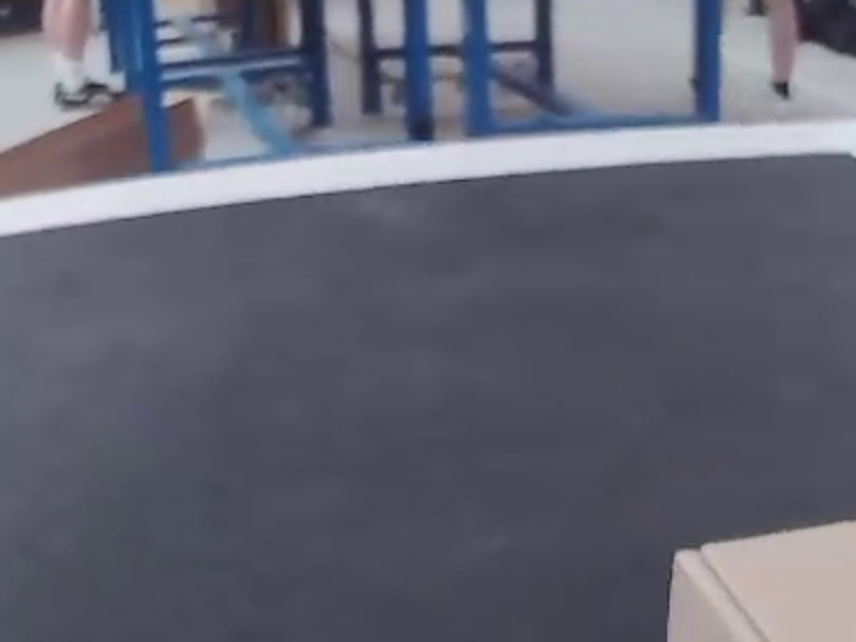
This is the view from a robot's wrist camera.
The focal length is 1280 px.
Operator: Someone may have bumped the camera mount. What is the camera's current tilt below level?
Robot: Approx. 22 deg
